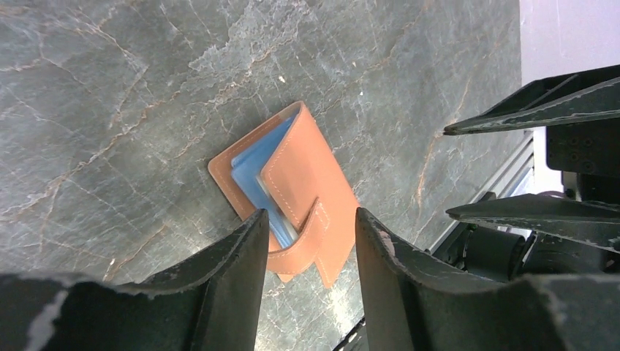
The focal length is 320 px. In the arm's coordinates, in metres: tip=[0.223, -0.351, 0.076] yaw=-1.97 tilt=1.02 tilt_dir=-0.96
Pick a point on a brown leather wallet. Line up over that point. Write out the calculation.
Brown leather wallet: at (308, 188)
Going straight down, the gripper lands at: (283, 209)
Offset right in the image: about 0.023 m
Offset up in the image: about 0.009 m
Image right, in the arm's axes = (cos(yaw), sin(yaw)) = (cos(-1.97), sin(-1.97)) = (-0.389, -0.921)
Image up, in the arm's axes = (-sin(yaw), cos(yaw)) = (0.921, -0.389)
Move = offset right * image right + offset up * image up = 0.023 * (-0.389, -0.921) + 0.009 * (0.921, -0.389) = (-0.001, -0.025) m
Target = tip + move = (0.223, -0.351) + (-0.001, -0.025) = (0.222, -0.376) m
Distance to move = sqrt((-0.001)^2 + (-0.025)^2) = 0.025 m
Already lined up (within 0.02 m)? 0.025 >= 0.02, so no
